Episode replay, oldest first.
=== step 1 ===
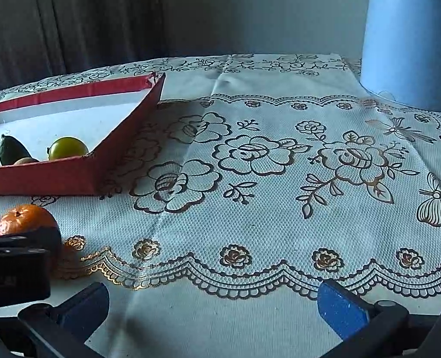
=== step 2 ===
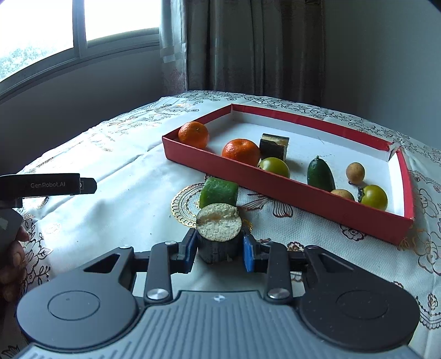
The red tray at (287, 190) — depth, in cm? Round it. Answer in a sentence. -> Seen from the camera, the red tray at (287, 190) lies at a depth of 19 cm.
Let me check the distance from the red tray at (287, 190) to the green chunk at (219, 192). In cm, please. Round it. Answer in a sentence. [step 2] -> The vector from the red tray at (287, 190) to the green chunk at (219, 192) has a length of 7 cm.
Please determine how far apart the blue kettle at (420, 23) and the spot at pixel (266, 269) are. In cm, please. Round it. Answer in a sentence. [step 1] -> The spot at pixel (266, 269) lies at a distance from the blue kettle at (420, 23) of about 35 cm.
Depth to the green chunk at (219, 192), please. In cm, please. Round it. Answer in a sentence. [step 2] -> Measured from the camera, the green chunk at (219, 192) is 18 cm away.
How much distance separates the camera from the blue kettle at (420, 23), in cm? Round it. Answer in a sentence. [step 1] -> The photo places the blue kettle at (420, 23) at a depth of 31 cm.
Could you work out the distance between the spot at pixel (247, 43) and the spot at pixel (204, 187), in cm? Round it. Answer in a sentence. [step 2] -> The distance from the spot at pixel (247, 43) to the spot at pixel (204, 187) is 80 cm.
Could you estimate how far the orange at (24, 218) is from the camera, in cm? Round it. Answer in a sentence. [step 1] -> The orange at (24, 218) appears at a camera distance of 17 cm.
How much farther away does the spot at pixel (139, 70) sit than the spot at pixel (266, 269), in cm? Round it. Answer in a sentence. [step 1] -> Relative to the camera, the spot at pixel (139, 70) is deeper than the spot at pixel (266, 269) by 36 cm.
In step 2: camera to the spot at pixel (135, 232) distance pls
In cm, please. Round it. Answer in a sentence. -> The camera depth at the spot at pixel (135, 232) is 18 cm.
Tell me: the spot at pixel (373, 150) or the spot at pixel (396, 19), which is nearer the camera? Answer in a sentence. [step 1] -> Comparing the spot at pixel (373, 150) with the spot at pixel (396, 19), the nearer to the camera is the spot at pixel (373, 150).
